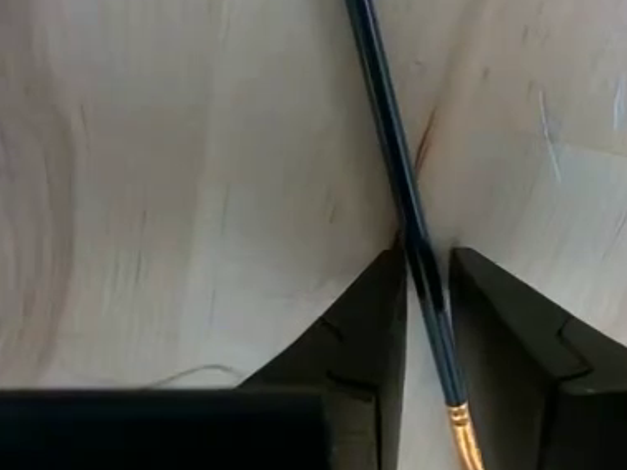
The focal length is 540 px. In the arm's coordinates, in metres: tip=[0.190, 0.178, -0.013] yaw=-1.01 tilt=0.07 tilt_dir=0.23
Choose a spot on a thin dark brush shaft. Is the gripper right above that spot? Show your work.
Thin dark brush shaft: at (409, 212)
Spot straight below the gripper: (437, 278)
Error right in the image ~ -0.006 m
Error up in the image ~ 0.015 m
Image right, in the arm's axes = (cos(yaw), sin(yaw)) = (cos(-1.01), sin(-1.01)) = (0.532, -0.847)
Image up, in the arm's axes = (-sin(yaw), cos(yaw)) = (0.847, 0.532)
Move = error right * image right + error up * image up = -0.006 * (0.532, -0.847) + 0.015 * (0.847, 0.532) = (0.010, 0.013) m
Target = tip + move = (0.190, 0.178) + (0.010, 0.013) = (0.200, 0.191) m
Distance to move = sqrt(0.010**2 + 0.013**2) = 0.016 m
Lined up (within 0.02 m)? 0.016 < 0.02, so yes
